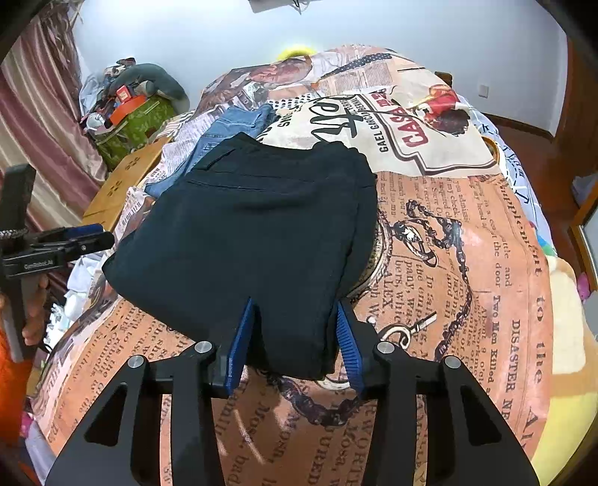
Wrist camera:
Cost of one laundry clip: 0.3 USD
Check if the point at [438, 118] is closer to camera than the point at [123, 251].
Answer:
No.
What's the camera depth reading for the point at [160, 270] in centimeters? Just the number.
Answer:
14.5
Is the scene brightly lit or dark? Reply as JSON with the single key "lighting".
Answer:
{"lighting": "bright"}
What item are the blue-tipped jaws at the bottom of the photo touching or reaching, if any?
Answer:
The dark folded garment
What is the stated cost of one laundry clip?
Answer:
0.3 USD
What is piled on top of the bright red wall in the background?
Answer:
The wall isn't red; it's pale bluish-white
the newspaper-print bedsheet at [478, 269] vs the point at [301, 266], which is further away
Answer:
newspaper-print bedsheet at [478, 269]
